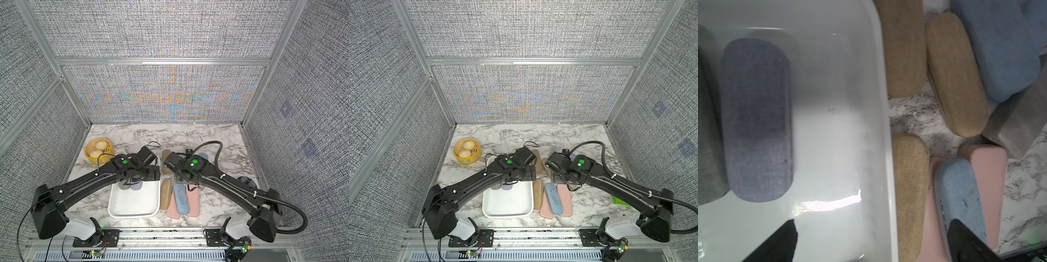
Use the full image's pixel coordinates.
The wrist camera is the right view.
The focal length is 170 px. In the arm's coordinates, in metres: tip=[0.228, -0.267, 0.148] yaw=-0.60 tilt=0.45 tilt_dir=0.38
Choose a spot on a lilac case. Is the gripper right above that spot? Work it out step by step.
Lilac case: at (755, 121)
Spot straight below the gripper: (842, 163)
Error right in the picture ~ -0.087 m
Error up in the picture ~ 0.055 m
Picture right, in the arm's axes = (cos(yaw), sin(yaw)) = (cos(-0.60), sin(-0.60)) = (0.825, -0.565)
Picture up, in the arm's axes = (-sin(yaw), cos(yaw)) = (0.565, 0.825)
Move = error right * picture right + error up * picture up = -0.087 * (0.825, -0.565) + 0.055 * (0.565, 0.825) = (-0.041, 0.095) m
Goal = tip + move = (0.228, -0.267) + (-0.041, 0.095) = (0.187, -0.172) m
Length of the move = sqrt((-0.041)**2 + 0.095**2) = 0.103 m
Lined up (within 0.02 m)? 0.103 >= 0.02, so no
